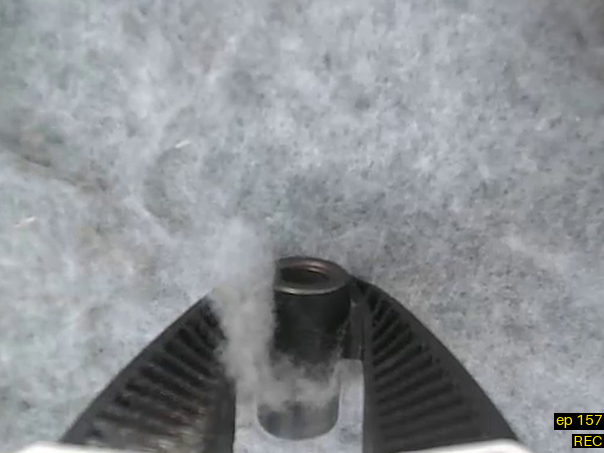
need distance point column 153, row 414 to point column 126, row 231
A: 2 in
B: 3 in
A
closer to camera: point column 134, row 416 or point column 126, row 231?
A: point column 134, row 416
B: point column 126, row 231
A
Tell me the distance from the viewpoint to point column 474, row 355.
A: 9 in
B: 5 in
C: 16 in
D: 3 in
B
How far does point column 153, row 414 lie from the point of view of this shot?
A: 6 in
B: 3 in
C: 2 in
B
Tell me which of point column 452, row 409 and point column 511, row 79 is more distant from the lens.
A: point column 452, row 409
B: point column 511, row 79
B
